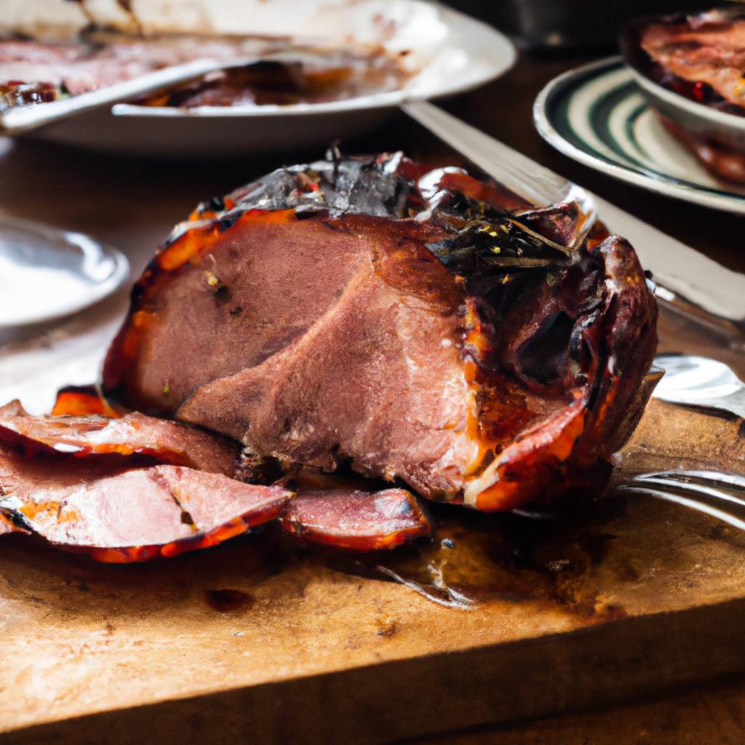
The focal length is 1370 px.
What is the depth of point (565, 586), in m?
0.397
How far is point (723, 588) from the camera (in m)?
0.393
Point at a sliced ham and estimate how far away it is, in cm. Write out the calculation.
Location: (352, 514)
Edge pixels: (287, 506), (428, 523)
Size in the image = √((428 - 287)² + (523 - 506)²) = 142 px
True size ≈ 4.3 cm
Distance from the camera = focal length × true size / size in the image = 1370 × 4.3 / 142 = 41.5 cm
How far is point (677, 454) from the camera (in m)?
0.447
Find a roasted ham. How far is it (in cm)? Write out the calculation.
Location: (394, 332)
Edge pixels: (133, 299), (651, 359)
Size in the image = √((651 - 133)² + (359 - 299)²) = 521 px
True size ≈ 16.7 cm
Distance from the camera = focal length × true size / size in the image = 1370 × 16.7 / 521 = 43.9 cm
